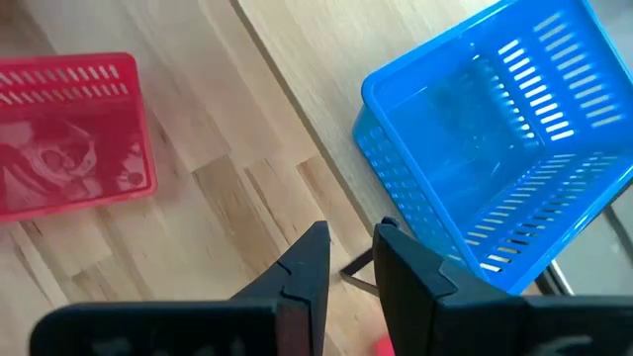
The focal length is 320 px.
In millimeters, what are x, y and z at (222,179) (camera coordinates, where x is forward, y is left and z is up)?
(307, 96, -1)

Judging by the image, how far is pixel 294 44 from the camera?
186 mm

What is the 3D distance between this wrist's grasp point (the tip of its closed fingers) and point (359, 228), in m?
0.238

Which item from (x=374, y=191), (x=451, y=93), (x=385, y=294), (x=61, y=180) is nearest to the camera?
(x=385, y=294)

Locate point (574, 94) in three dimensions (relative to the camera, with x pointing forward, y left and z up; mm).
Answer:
(198, -157, 53)

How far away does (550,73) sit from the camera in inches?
7.99

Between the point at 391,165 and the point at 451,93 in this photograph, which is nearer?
the point at 391,165

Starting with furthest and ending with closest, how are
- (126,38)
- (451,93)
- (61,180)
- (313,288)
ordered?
(126,38), (61,180), (451,93), (313,288)

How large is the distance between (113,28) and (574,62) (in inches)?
14.48

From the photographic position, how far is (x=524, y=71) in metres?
0.215

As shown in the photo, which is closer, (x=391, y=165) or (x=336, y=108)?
(x=391, y=165)

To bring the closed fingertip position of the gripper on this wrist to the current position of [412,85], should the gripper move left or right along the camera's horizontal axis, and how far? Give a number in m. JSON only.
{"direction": "right", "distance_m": 0.041}

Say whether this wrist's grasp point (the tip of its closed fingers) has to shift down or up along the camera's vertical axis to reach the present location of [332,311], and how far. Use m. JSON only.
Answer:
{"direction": "down", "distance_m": 0.115}

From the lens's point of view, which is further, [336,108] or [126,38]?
[126,38]

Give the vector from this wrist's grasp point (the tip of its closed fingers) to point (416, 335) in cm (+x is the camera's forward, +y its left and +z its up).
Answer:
(-3.9, -1.0, -1.6)

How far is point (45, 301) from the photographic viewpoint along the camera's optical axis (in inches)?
10.02

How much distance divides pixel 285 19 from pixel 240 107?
0.488 feet

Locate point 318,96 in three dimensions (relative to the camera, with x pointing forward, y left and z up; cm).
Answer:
(18.6, 0.2, 4.8)

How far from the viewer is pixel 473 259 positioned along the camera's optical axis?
140 millimetres

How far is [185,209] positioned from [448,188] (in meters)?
0.226

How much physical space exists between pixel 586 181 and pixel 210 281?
29.1 cm

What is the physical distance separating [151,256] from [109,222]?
0.046 meters

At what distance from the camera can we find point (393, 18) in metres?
0.208

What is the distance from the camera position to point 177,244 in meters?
0.288

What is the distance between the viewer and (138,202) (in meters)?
0.283

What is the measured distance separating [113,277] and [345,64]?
257mm

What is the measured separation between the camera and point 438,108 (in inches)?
8.30
